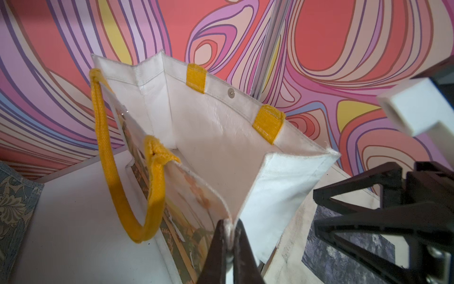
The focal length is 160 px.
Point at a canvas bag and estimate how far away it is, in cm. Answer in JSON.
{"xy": [161, 102], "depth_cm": 32.8}
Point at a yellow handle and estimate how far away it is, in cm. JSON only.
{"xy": [159, 160], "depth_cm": 11.5}
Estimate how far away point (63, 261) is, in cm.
26.3
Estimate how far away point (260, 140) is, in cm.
21.0
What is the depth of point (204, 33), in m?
0.420
